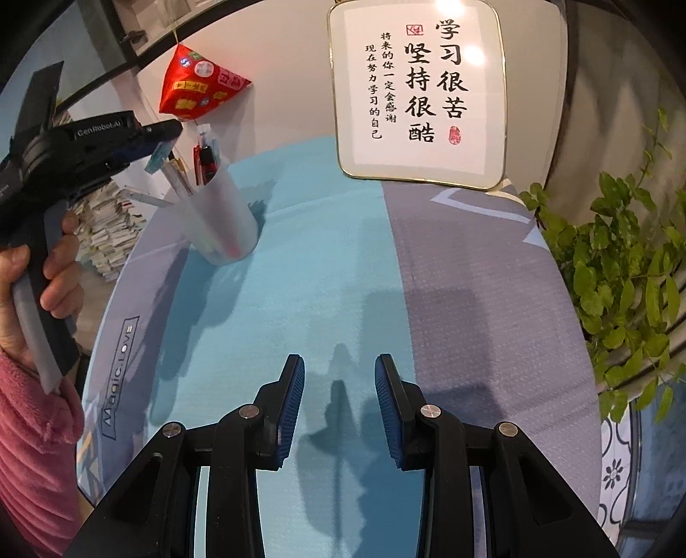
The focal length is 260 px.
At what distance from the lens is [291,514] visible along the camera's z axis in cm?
13.3

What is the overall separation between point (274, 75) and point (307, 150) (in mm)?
281

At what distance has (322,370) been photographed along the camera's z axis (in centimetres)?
18.8

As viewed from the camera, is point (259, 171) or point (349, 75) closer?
point (349, 75)

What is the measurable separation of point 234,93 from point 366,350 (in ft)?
1.975

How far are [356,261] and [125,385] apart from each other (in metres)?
0.298

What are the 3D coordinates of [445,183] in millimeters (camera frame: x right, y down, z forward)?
(116, -121, 259)

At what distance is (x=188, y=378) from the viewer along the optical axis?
0.208m

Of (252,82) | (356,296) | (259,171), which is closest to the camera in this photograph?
(356,296)

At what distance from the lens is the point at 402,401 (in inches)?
3.32

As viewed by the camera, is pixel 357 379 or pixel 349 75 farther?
pixel 349 75

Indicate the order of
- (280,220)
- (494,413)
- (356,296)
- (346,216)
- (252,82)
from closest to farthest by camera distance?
(494,413) → (356,296) → (346,216) → (280,220) → (252,82)

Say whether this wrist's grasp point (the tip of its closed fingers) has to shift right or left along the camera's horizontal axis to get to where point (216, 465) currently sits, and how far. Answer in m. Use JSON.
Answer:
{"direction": "left", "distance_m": 0.034}

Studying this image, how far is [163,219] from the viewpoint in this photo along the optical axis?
0.379 m

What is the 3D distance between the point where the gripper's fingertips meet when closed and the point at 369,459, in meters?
0.076

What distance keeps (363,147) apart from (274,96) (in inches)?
15.45

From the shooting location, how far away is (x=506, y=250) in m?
0.205

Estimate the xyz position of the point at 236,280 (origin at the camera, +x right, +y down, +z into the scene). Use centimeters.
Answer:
(-10.7, -1.3, 25.7)

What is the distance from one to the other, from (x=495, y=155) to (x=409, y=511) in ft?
1.064

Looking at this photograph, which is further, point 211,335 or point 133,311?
point 133,311

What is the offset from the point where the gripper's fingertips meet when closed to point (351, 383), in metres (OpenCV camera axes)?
(0.006, 0.027, 0.050)

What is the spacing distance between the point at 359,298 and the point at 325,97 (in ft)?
1.718

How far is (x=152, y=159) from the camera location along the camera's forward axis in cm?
16.3

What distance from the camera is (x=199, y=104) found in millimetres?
385

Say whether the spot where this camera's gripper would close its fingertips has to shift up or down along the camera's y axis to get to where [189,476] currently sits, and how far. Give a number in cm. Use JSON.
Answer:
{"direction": "down", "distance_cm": 1.9}

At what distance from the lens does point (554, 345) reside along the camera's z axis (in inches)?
5.98

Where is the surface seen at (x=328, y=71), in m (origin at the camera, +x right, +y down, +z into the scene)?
(-0.028, -0.477, 0.423)
